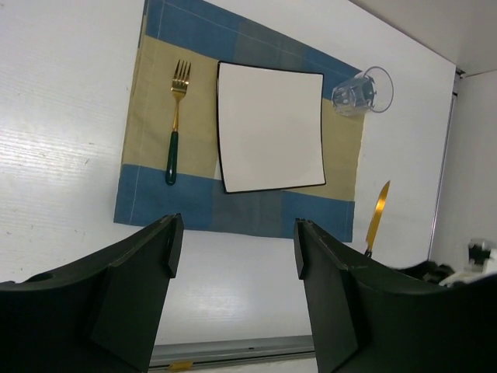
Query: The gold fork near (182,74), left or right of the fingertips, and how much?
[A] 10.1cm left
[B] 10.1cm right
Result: A
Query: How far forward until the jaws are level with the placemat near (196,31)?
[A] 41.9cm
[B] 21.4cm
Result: A
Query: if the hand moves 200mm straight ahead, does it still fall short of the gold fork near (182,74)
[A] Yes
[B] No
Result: A
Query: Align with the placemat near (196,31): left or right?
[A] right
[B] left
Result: B
